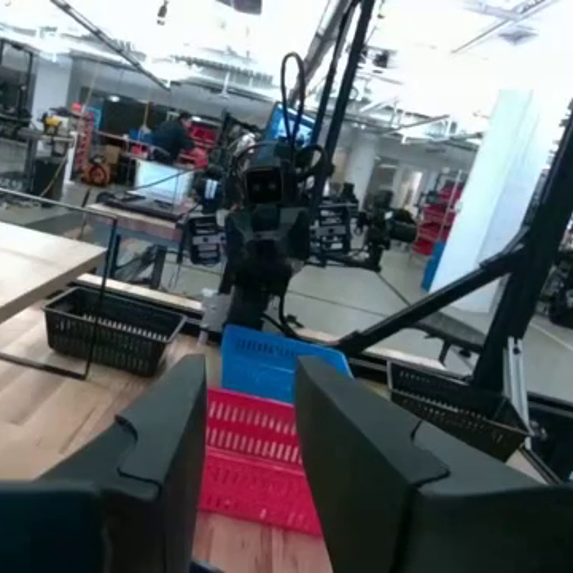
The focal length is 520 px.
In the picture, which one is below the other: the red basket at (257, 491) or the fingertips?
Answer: the red basket at (257, 491)
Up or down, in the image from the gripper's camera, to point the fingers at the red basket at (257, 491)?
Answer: down
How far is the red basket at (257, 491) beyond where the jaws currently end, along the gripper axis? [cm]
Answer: 22.0
